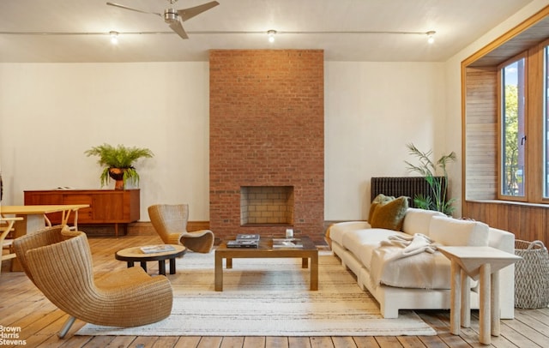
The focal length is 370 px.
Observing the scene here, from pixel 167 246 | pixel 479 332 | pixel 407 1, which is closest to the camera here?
pixel 479 332

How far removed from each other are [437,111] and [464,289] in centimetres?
525

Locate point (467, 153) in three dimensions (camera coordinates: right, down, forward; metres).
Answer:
(3.25, -0.35, 6.30)

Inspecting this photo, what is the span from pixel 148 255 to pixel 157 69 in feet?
15.0

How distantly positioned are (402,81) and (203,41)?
3770mm

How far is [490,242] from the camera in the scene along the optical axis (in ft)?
9.63

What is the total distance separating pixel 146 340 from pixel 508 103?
610cm

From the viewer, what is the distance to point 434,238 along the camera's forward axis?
3.58 metres

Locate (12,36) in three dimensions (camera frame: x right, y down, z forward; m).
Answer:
(-4.07, -2.14, 5.80)

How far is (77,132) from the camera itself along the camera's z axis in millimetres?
7102

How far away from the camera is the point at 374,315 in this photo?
286cm

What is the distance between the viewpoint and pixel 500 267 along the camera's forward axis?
2393mm

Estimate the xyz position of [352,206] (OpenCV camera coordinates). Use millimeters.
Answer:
(1466, 608, 7059)

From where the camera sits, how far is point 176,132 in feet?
23.2

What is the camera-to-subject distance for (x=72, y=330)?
103 inches

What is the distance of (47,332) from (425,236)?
3.16 m

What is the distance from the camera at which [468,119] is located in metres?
6.32

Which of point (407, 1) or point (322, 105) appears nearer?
point (407, 1)

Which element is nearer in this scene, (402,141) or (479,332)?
(479,332)

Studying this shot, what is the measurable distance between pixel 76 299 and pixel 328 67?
5947 mm

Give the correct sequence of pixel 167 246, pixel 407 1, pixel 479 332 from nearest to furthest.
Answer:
pixel 479 332, pixel 167 246, pixel 407 1

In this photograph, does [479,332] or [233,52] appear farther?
[233,52]

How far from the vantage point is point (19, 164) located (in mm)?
7078
